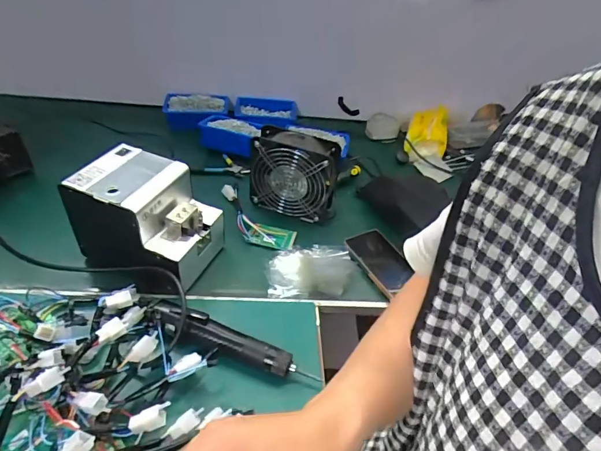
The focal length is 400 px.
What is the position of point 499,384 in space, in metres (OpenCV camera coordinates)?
(0.100, 0.080, 0.200)

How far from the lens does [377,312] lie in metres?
0.616

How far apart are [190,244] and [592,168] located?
0.480 m

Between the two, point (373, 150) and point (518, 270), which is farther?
point (373, 150)

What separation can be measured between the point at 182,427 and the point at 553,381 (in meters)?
0.373

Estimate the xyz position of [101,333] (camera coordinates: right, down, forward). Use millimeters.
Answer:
(-211, 114, 421)

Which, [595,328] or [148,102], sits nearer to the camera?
[595,328]

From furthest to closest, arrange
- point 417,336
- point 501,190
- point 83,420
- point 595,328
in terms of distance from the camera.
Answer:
point 83,420 → point 417,336 → point 501,190 → point 595,328

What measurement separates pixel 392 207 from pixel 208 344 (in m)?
0.431

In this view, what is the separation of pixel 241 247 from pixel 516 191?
499 millimetres

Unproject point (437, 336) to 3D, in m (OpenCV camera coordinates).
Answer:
(0.095, 0.076, 0.274)

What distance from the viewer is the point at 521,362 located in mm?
193

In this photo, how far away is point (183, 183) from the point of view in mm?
593

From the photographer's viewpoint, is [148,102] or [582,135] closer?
[582,135]

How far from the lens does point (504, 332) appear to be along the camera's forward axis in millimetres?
208

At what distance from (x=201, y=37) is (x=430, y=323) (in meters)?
0.751

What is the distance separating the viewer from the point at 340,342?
24.01 inches

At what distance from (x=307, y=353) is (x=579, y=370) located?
0.464 meters

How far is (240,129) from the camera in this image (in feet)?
2.790

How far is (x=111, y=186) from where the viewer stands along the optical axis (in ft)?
1.739

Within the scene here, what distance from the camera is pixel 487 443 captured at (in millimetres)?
197

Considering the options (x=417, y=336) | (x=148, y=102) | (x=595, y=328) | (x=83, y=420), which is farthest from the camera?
(x=148, y=102)

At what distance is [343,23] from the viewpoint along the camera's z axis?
32.36 inches
